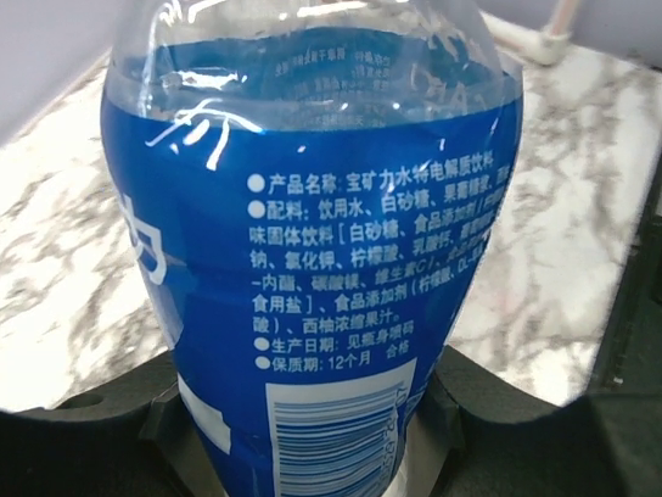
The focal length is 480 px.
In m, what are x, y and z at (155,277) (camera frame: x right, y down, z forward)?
(-0.024, 0.004, 0.066)

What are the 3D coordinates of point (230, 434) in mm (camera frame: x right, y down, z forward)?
(-14, 26, 67)

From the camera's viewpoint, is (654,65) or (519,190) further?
(654,65)

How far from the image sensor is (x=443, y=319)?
0.07 metres

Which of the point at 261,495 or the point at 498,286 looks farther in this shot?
the point at 498,286

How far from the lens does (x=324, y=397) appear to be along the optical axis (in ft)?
0.23

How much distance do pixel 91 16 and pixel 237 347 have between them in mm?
734

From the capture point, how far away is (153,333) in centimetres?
47.6

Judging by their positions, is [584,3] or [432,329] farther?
[584,3]

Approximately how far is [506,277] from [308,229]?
0.48 metres

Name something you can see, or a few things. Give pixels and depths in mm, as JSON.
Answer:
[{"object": "bottle", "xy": [314, 258], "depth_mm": 57}]

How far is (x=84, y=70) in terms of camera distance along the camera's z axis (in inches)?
25.99

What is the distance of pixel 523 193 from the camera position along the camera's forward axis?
543 mm

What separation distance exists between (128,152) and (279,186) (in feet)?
0.07

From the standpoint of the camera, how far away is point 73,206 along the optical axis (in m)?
0.55

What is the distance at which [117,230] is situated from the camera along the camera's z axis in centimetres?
53.5

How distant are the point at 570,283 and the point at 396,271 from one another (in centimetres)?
49.2

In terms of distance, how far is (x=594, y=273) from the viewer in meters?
0.49
